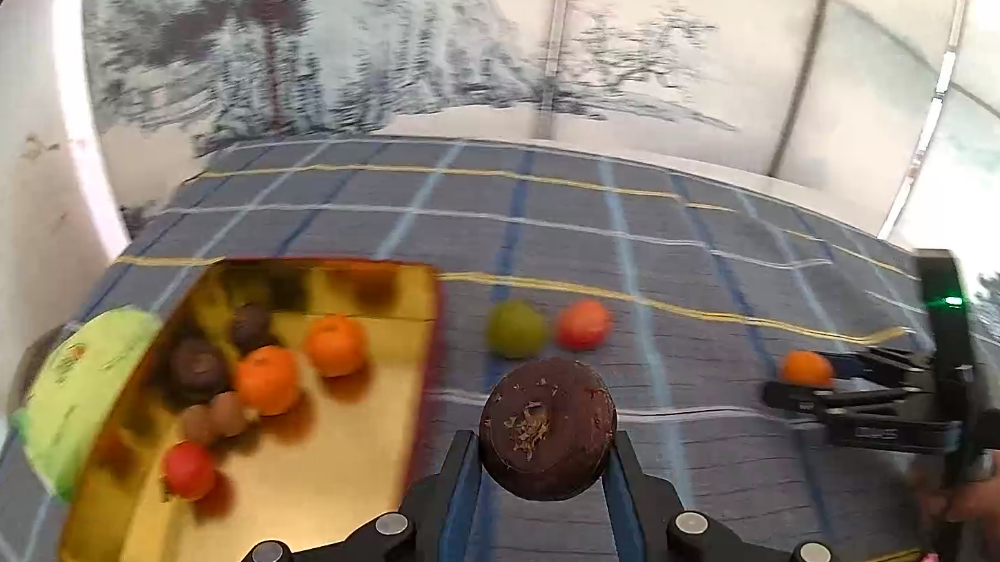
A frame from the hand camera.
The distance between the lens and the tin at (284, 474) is 19cm.
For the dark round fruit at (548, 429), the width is 3cm.
